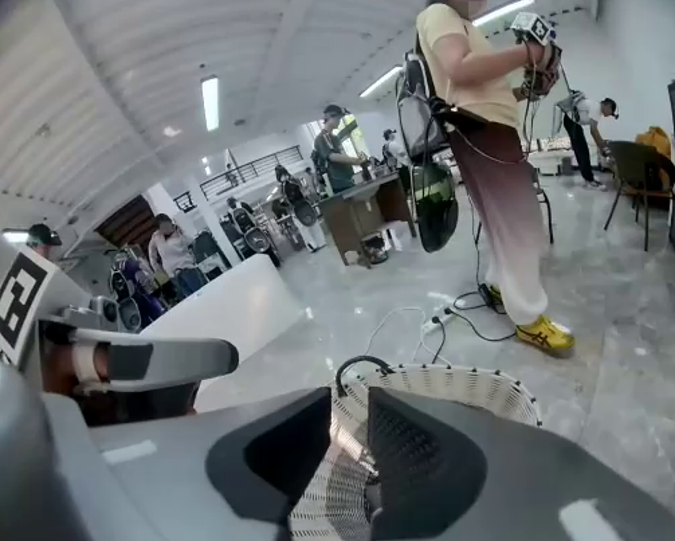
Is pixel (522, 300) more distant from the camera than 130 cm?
no
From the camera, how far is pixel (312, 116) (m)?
4.030 m
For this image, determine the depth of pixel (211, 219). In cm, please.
385.9 cm
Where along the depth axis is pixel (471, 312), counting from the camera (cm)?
90.0 cm
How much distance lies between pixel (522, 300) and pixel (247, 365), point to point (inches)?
67.4 in
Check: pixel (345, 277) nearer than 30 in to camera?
no
